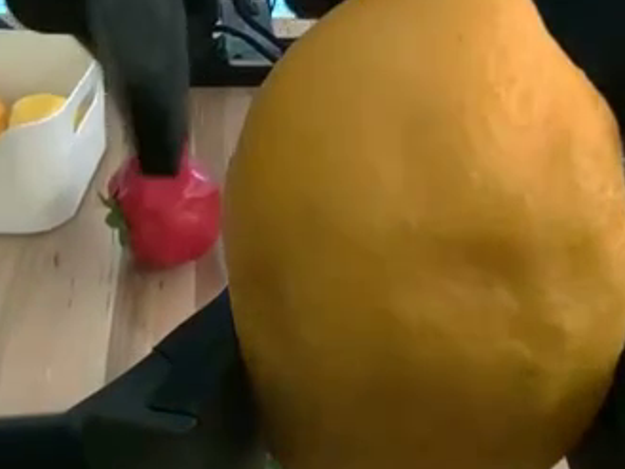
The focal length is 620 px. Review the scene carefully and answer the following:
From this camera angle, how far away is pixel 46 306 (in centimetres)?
35.3

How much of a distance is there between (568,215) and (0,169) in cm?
36.4

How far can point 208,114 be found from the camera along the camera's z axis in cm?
53.3

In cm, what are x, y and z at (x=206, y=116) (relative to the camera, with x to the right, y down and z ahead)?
(-8.9, -10.1, 53.0)

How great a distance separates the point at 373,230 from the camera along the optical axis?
63 mm

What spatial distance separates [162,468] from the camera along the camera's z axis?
5.1 centimetres

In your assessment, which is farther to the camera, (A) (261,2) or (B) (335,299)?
(A) (261,2)

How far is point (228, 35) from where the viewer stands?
1.970 ft

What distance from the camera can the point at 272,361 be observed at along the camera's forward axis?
0.073 meters

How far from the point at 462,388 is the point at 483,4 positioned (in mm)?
41

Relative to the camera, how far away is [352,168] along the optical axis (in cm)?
6.3

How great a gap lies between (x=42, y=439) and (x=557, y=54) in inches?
2.40

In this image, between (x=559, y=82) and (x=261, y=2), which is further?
(x=261, y=2)

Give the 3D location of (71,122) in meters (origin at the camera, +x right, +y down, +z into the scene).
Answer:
(-0.146, -0.069, 0.385)

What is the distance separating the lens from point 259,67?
1.880 feet

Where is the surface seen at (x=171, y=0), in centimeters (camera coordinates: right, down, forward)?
(-1.6, -2.6, 6.8)

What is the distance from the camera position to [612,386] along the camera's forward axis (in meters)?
0.075

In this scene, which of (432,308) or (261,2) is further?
(261,2)
